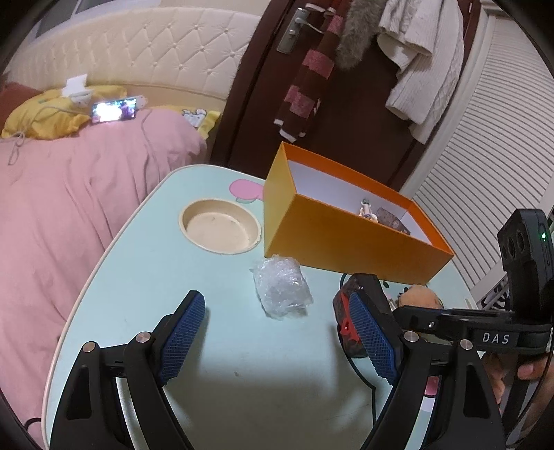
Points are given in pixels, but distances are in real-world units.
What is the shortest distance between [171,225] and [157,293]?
2.70 inches

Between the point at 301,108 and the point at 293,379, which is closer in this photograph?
the point at 293,379

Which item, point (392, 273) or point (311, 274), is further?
point (392, 273)

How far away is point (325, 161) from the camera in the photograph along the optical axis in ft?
0.817

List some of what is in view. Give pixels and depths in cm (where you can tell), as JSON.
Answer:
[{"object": "box", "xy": [346, 239], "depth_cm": 17.2}, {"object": "pink bed", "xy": [69, 180]}, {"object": "mint table", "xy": [145, 277], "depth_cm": 12.3}]

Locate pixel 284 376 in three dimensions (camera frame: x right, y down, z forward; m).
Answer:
(0.004, 0.085, 0.108)

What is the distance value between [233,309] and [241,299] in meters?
0.010

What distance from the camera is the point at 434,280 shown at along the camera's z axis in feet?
0.905

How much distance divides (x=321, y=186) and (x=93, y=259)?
311 millimetres

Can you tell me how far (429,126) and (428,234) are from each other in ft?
1.972

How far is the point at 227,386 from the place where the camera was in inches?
3.64

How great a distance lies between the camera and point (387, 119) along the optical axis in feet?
2.103

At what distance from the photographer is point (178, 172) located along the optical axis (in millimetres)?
234

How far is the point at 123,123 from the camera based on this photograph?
1.437ft

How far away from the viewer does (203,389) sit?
0.086 m

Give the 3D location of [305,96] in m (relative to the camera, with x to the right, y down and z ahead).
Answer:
(0.088, -0.419, 0.542)

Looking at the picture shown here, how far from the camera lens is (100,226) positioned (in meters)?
0.221

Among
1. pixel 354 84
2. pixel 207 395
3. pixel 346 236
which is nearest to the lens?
pixel 207 395
